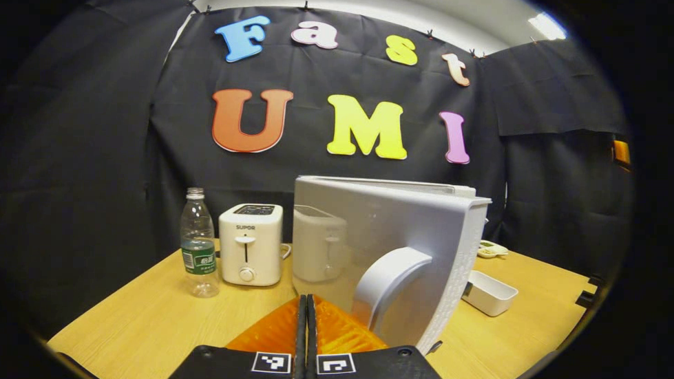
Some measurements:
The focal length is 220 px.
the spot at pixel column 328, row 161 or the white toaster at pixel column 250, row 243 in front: the white toaster at pixel column 250, row 243
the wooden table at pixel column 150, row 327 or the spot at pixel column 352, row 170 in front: the wooden table at pixel column 150, row 327
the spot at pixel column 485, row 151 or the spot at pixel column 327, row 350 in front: the spot at pixel column 327, row 350
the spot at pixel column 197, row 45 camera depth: 60.8 centimetres
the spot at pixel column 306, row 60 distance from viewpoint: 77.9 centimetres
